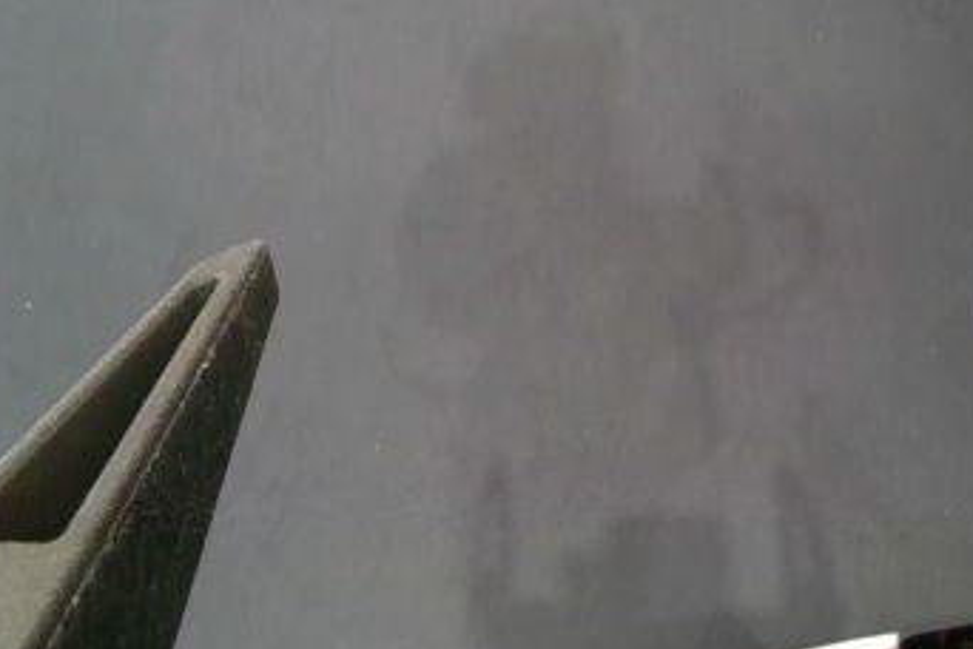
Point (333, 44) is zero centimetres above the table.
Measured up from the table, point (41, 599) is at twenty-eight centimetres.
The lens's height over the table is thirty-five centimetres.
